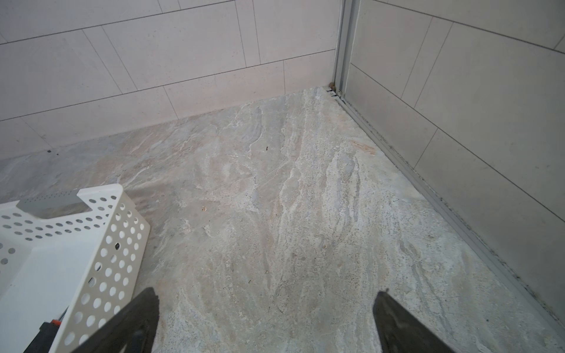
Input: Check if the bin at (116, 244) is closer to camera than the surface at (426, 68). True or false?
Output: True
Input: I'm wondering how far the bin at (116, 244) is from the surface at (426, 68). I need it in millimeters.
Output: Approx. 514 millimetres
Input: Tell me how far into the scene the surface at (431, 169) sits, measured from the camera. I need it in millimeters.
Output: Approx. 357 millimetres
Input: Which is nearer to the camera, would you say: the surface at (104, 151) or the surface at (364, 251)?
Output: The surface at (364, 251)
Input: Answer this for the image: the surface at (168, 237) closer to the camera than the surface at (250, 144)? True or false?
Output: True
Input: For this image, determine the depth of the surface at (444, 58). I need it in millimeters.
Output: Approx. 293 millimetres
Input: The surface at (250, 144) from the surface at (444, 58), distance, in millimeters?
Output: Approx. 343 millimetres
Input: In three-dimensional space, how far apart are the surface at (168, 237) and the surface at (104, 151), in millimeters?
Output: Approx. 320 millimetres
